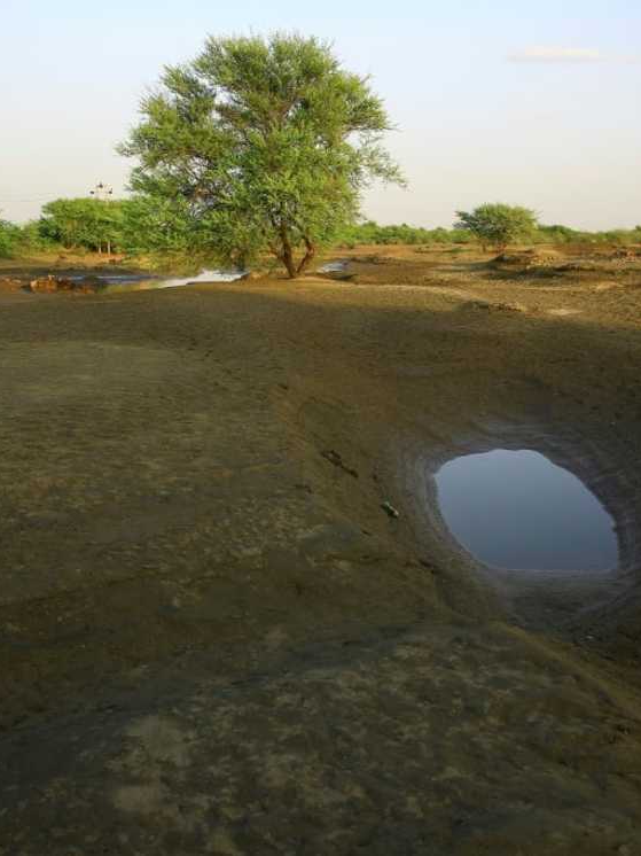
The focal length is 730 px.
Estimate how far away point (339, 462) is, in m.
6.85
